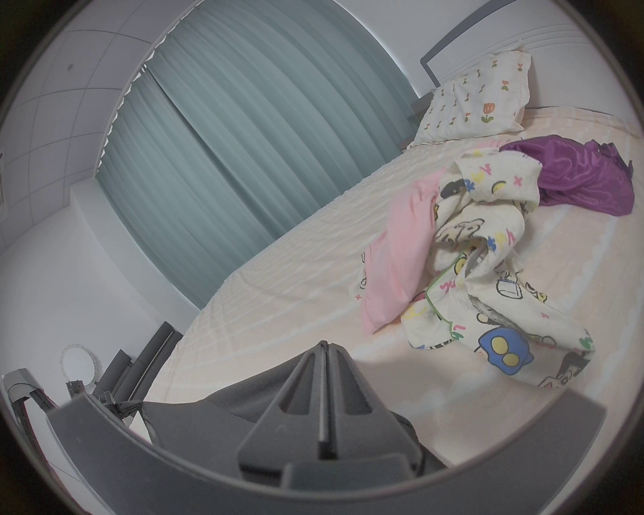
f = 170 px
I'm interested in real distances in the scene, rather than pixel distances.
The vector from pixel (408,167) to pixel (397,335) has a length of 67.8 centimetres.
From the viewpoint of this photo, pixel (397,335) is 16.8 centimetres away.
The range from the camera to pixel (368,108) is 103.5 centimetres.
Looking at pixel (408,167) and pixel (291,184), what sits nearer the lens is pixel (408,167).
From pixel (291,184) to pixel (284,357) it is 133.2 centimetres.
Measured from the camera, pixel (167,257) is 168.6 centimetres away.
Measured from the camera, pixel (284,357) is 24.8 centimetres away.
